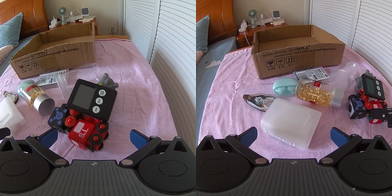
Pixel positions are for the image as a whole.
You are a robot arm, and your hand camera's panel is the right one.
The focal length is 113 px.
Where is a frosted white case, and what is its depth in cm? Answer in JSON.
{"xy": [291, 122], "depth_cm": 16.0}
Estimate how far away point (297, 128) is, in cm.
15.3
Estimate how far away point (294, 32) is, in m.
0.423
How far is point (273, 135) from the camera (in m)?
0.170
